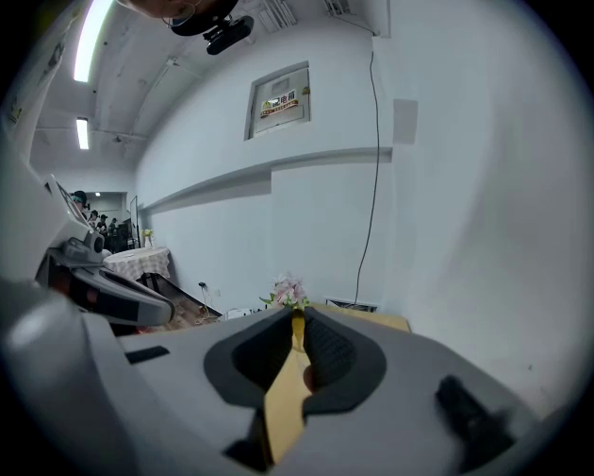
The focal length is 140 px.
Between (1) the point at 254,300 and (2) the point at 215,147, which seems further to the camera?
(1) the point at 254,300

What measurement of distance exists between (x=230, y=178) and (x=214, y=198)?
1.091 ft

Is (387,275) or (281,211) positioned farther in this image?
(281,211)

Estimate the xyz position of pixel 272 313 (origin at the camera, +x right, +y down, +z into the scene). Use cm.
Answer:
(-1.8, 5.4, 9.5)

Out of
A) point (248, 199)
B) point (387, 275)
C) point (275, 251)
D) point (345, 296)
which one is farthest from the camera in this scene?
point (248, 199)

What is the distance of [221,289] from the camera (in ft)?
4.495

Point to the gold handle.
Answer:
[288, 388]

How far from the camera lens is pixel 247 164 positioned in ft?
2.693

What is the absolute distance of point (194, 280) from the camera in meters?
1.609

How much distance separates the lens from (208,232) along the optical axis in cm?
130.6

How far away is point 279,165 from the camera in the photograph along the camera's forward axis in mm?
787

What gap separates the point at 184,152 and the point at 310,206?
1.555 m

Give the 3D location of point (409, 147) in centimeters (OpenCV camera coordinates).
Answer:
(49.9, -40.0, 47.0)

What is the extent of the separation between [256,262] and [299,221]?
52.7 centimetres

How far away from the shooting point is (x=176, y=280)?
1.932m

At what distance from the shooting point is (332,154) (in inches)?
25.31

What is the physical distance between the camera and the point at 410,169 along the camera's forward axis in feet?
1.611

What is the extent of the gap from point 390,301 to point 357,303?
17.9 centimetres
